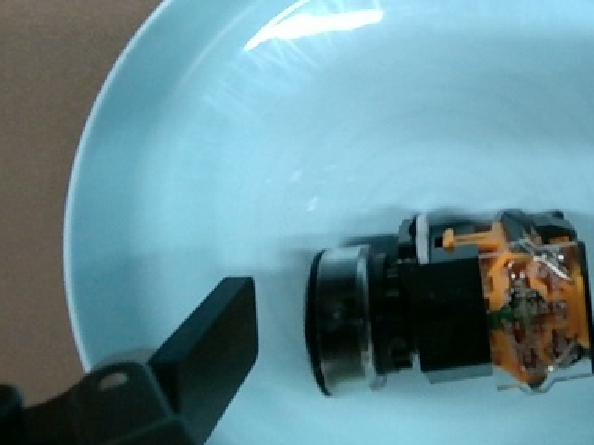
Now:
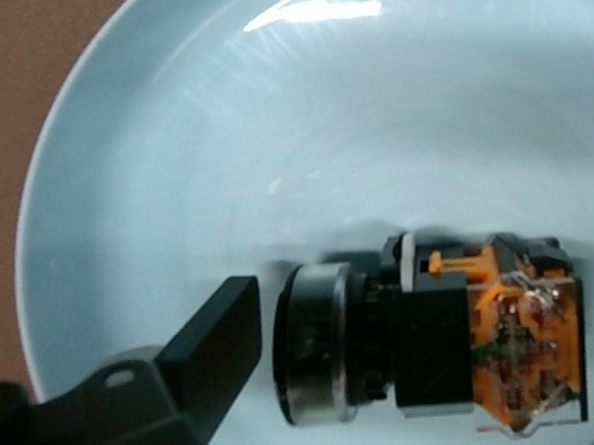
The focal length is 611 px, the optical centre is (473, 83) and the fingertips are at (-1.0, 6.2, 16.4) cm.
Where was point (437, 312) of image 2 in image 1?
[453, 282]
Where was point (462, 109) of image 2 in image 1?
[465, 97]
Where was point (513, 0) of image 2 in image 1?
out of view
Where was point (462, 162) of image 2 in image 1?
[468, 146]
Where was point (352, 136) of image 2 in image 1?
[364, 128]
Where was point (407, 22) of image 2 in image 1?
[408, 20]
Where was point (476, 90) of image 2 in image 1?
[477, 78]
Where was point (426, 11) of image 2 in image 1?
[424, 8]
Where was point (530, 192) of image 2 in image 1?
[533, 171]
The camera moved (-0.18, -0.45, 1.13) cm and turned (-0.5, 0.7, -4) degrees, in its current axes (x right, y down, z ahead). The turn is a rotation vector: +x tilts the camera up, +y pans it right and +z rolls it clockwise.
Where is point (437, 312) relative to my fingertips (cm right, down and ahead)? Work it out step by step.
Same point in image 1: (453, 282)
Lens distortion: small
With the camera's turn undone = (453, 282) rotated by (0.5, -0.7, 4) degrees = (432, 274)
Parallax in y = 274 - 312 = -38 px
Pixels from centre = 274 - 83 = 191 px
Depth = (focal length * move down - pixels from centre * move ahead) / parallax = (611 * (-0.45) - 191 * 1.13) / (-38) = (-274.95 - 215.83) / (-38) = -490.78 / (-38) = 12.9 cm
Right of the camera = (x - centre x) * depth / focal length = (437 - 473) * 12.9 / 611 = -0.8 cm
Down from the camera = (y - centre y) * depth / focal length = (312 - 83) * 12.9 / 611 = 4.8 cm
From the fingertips = (right, down, depth) - fingertips = (-0.8, 4.8, 12.9) - (-1.0, 6.2, 16.4) = (0.2, -1.4, -3.5) cm
Would closing now pinch that exact spot? maybe
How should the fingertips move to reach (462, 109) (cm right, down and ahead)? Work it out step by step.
Same point in image 1: (465, 97)
Lens distortion: small
With the camera's turn undone = (465, 97) rotated by (0.5, -0.7, 4) degrees = (457, 91)
Parallax in y = 91 - 109 = -18 px
Pixels from centre = 91 - 83 = 8 px
Depth = (focal length * move down - pixels from centre * move ahead) / parallax = (611 * (-0.45) - 8 * 1.13) / (-18) = (-274.95 - 9.04) / (-18) = -283.99 / (-18) = 15.8 cm
Right of the camera = (x - centre x) * depth / focal length = (462 - 473) * 15.8 / 611 = -0.3 cm
Down from the camera = (y - centre y) * depth / focal length = (109 - 83) * 15.8 / 611 = 0.7 cm
From the fingertips = (right, down, depth) - fingertips = (-0.3, 0.7, 15.8) - (-1.0, 6.2, 16.4) = (0.7, -5.5, -0.6) cm
Would closing now pinch that exact spot? no
